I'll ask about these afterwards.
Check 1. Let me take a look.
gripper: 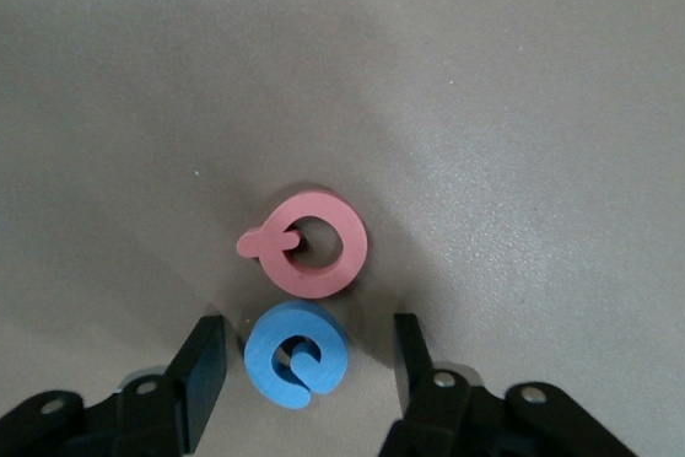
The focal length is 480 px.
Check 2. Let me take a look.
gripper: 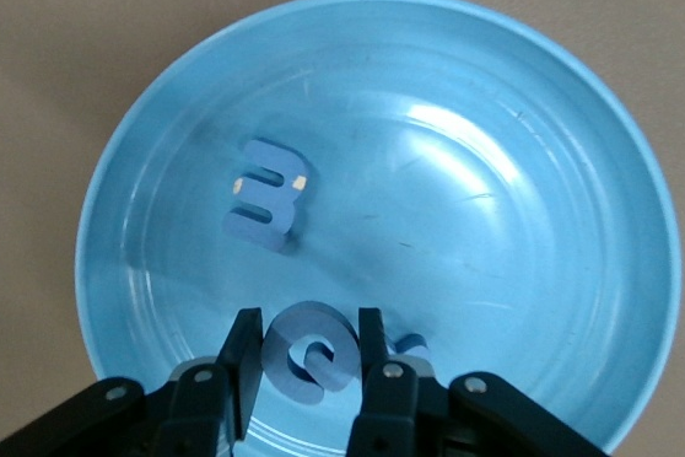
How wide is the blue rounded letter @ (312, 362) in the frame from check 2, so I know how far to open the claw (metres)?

0.030 m

